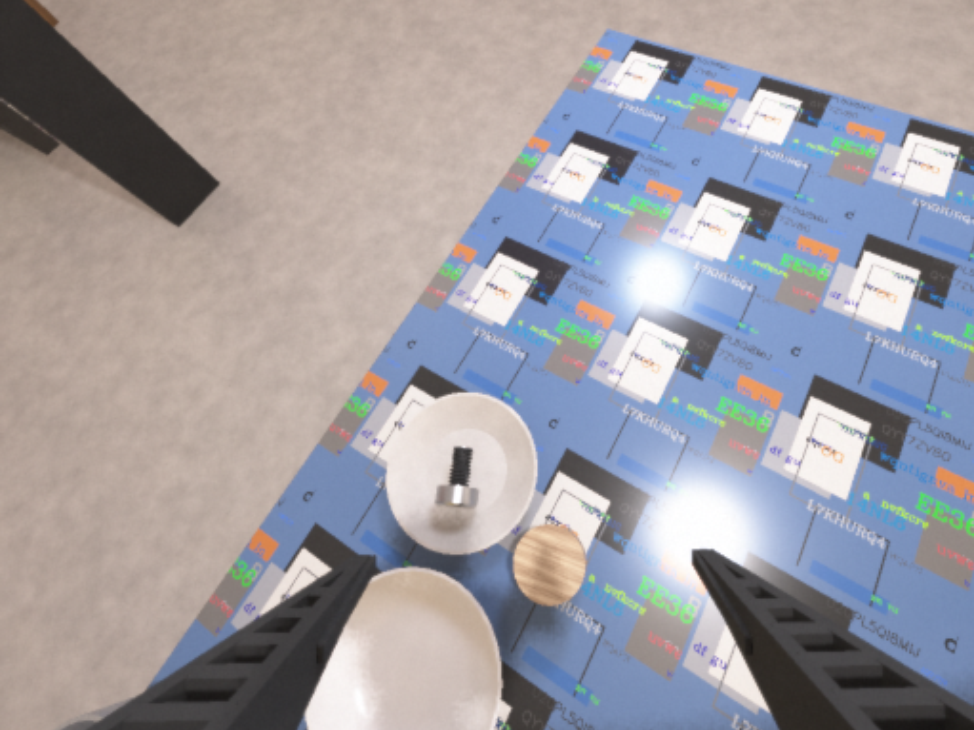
lateral correction for the bolt: left 6.3 centimeters
forward reach from the gripper tips to the plate at pixel column 490, row 471: 34.5 centimeters
side shift to align with the spot at column 591, row 410: right 5.9 centimeters
gripper advance to level with the cylinder: 26.3 centimeters
distance from fingertips to the spot at column 363, row 397: 43.3 centimeters
in-plane offset from the gripper axis to the cylinder: right 1.5 centimeters; down 14.0 centimeters
the bolt depth along approach from fingertips: 31.9 centimeters
